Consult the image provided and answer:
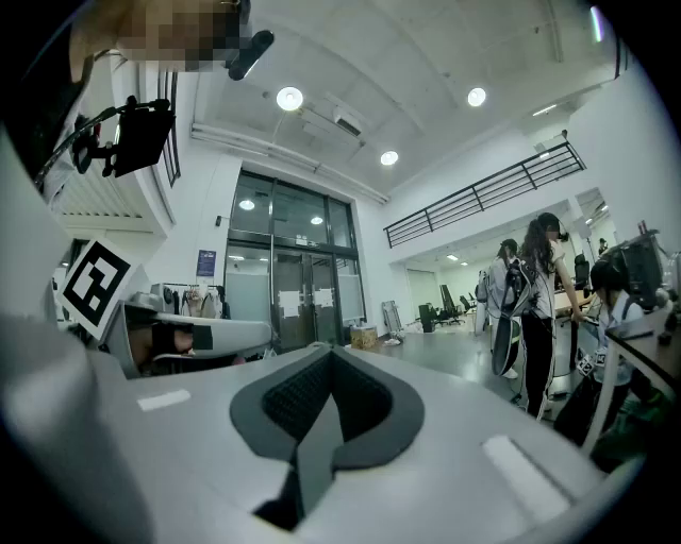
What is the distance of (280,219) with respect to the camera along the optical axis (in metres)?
3.757

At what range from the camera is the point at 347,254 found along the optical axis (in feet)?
15.092

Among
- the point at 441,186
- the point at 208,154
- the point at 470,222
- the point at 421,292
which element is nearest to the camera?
the point at 208,154

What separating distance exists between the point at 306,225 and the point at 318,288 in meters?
1.713

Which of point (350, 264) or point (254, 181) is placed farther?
point (350, 264)

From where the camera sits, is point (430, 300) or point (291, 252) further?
point (430, 300)

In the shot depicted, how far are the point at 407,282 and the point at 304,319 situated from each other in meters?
4.066

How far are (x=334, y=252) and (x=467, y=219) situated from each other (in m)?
3.628

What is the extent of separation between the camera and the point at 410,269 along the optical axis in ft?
21.103

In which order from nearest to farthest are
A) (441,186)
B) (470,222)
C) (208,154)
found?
(208,154) → (470,222) → (441,186)

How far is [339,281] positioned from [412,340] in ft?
8.081

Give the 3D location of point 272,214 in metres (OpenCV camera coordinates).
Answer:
(-1.544, -1.281, 3.608)

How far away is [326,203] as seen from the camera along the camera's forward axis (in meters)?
4.737

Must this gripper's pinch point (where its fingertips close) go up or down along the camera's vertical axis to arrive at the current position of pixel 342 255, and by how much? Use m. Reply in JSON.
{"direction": "up", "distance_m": 0.385}

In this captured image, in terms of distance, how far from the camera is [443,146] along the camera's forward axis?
363.2 centimetres

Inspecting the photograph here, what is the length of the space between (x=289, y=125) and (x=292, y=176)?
1474mm

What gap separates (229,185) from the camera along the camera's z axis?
277.6 cm

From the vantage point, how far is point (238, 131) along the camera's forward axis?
3004 millimetres

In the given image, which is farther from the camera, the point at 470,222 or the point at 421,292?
the point at 421,292

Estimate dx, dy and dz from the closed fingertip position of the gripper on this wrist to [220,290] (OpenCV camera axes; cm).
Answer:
(-177.7, 30.5, 203.4)

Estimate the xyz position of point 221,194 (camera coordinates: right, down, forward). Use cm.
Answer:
(-229.8, -144.5, 264.4)

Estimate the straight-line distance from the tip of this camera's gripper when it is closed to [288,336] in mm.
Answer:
3437

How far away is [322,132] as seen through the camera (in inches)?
130.59

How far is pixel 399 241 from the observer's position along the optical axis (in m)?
5.183

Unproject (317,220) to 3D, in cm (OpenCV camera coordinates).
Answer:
(-56.2, -134.1, 446.9)

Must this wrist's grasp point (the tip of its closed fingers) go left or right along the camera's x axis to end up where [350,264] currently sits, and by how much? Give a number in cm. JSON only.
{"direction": "right", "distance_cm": 39.7}

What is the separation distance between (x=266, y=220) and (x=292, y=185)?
1.427 m
